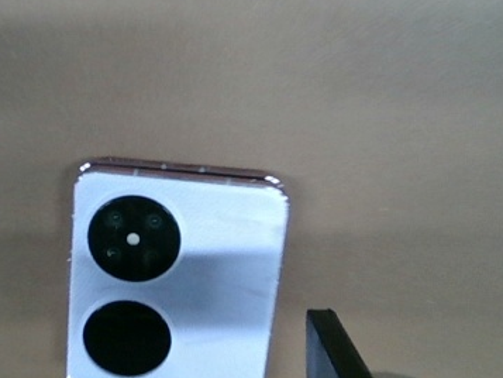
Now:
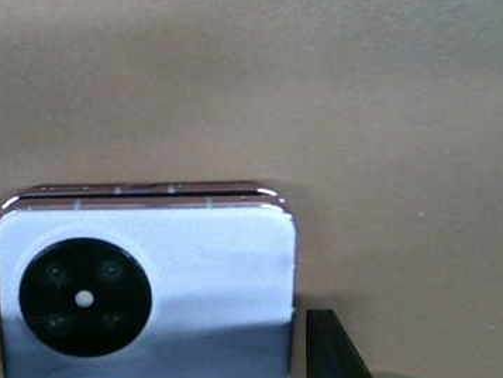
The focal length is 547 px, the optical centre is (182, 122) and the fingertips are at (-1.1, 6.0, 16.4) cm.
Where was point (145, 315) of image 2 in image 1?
[174, 256]
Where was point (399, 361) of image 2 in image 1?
[357, 318]
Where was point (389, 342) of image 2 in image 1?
[349, 303]
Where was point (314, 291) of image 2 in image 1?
[298, 256]
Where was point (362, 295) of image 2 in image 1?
[335, 265]
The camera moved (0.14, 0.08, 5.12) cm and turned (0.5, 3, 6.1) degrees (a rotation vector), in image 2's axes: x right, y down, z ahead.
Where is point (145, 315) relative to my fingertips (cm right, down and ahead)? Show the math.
Match in image 1: (174, 256)
Lens distortion: small
Corrected for the turn = (174, 256) rotated by (-0.5, -3, -6.1) degrees = (160, 263)
Parallax in y = 263 - 315 = -52 px
Pixels from centre = 263 - 122 = 141 px
Depth = (focal length × move down - pixels from centre × move ahead) / parallax = (547 × 0.08 - 141 × 5.12) / (-52) = (43.76 - 721.92) / (-52) = -678.16 / (-52) = 13.0 cm
Right of the camera = (x - centre x) × depth / focal length = (145 - 182) × 13.0 / 547 = -0.9 cm
Down from the camera = (y - centre y) × depth / focal length = (315 - 122) × 13.0 / 547 = 4.6 cm
From the fingertips = (right, down, depth) - fingertips = (-0.9, 4.6, 13.0) - (-1.1, 6.0, 16.4) = (0.2, -1.4, -3.4) cm
Between the fingers? maybe
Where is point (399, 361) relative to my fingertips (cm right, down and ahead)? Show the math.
Match in image 1: (357, 318)
Lens distortion: small
Corrected for the turn = (357, 318) rotated by (-0.5, -3, -6.1) degrees = (346, 302)
Parallax in y = 302 - 361 = -59 px
Pixels from centre = 302 - 122 = 180 px
Depth = (focal length × move down - pixels from centre × move ahead) / parallax = (547 × 0.08 - 180 × 5.12) / (-59) = (43.76 - 921.6) / (-59) = -877.84 / (-59) = 14.9 cm
Right of the camera = (x - centre x) × depth / focal length = (399 - 182) × 14.9 / 547 = 5.9 cm
Down from the camera = (y - centre y) × depth / focal length = (361 - 122) × 14.9 / 547 = 6.5 cm
From the fingertips = (right, down, depth) - fingertips = (5.9, 6.5, 14.9) - (-1.1, 6.0, 16.4) = (7.0, 0.5, -1.5) cm
Between the fingers? no
